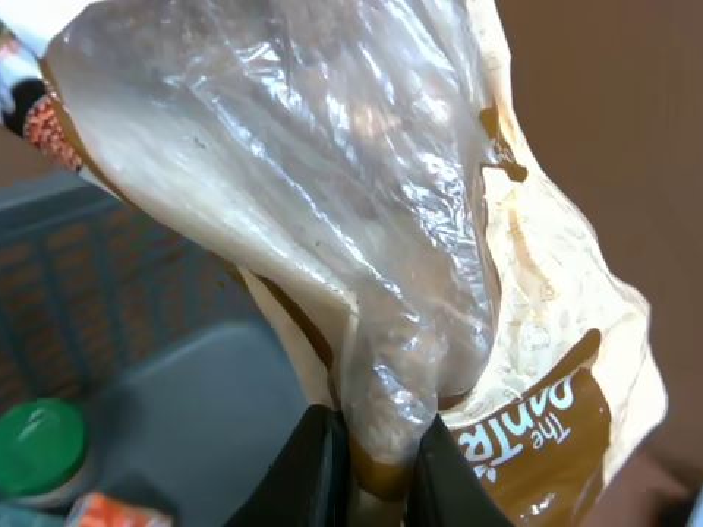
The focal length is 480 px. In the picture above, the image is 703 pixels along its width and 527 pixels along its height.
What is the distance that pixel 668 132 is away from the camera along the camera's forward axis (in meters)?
0.477

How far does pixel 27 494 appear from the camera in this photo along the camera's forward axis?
342 millimetres

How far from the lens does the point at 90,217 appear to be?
34.1 cm

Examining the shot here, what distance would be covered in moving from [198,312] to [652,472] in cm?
60.9

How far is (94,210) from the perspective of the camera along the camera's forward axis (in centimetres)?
34.0

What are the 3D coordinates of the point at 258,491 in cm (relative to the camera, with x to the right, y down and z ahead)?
(-1.2, 3.0, 6.2)

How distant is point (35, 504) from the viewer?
1.214 ft

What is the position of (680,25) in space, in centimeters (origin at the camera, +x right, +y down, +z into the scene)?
(31.1, -22.5, 43.5)

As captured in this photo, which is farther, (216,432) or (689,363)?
(689,363)

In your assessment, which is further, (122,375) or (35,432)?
(122,375)

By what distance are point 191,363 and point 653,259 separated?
1.744ft

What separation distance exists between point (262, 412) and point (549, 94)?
48.2 cm

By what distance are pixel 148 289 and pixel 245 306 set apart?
5.25 inches

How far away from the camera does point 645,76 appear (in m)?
0.473

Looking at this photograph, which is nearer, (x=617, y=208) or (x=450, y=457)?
(x=450, y=457)

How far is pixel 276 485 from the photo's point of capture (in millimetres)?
63

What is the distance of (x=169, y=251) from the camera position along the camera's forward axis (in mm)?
411
